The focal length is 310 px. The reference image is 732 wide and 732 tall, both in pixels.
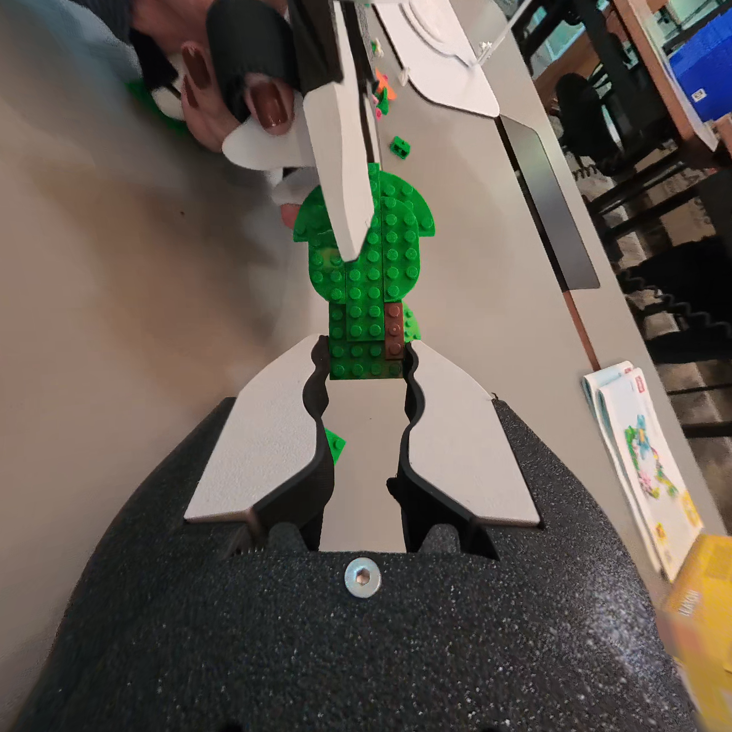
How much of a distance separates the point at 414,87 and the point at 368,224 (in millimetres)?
309

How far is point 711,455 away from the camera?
7.911 feet

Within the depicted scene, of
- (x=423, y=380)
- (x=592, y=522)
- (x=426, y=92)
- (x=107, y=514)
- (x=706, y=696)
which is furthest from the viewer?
(x=426, y=92)

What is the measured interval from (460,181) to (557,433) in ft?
0.875

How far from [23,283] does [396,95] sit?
334mm

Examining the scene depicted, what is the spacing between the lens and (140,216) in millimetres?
156

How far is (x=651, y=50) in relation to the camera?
112.8 centimetres

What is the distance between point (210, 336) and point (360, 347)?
83 mm

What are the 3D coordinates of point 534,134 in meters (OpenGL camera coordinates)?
(0.247, 0.339, -0.450)

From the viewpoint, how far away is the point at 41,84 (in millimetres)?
149

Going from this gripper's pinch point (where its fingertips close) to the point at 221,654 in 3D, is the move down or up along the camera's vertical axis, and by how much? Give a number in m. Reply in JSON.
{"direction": "down", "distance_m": 0.049}

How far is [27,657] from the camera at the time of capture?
0.102 m

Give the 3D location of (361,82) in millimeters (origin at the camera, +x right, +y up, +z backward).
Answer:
(-2, 138, -149)

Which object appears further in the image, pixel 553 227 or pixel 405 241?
pixel 553 227

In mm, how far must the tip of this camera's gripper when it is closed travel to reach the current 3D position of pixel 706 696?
379

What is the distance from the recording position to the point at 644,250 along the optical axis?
2.956 m

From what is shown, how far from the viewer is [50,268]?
13.2 centimetres

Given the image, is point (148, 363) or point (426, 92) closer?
point (148, 363)

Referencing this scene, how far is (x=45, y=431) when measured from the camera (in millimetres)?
119

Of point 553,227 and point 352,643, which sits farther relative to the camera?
point 553,227

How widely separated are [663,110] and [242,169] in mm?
1754

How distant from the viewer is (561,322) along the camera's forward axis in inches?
13.44

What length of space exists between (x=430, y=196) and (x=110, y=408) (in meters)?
0.287

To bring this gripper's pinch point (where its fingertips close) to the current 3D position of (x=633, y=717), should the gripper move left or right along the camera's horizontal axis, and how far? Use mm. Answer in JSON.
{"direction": "right", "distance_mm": 32}

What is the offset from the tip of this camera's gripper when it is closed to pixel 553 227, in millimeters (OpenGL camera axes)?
(241, 168, -254)

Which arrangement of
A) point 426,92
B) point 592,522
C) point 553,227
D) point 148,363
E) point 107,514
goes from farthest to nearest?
point 553,227 → point 426,92 → point 148,363 → point 107,514 → point 592,522

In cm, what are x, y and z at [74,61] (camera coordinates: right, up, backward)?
(-15.1, 15.8, -16.0)
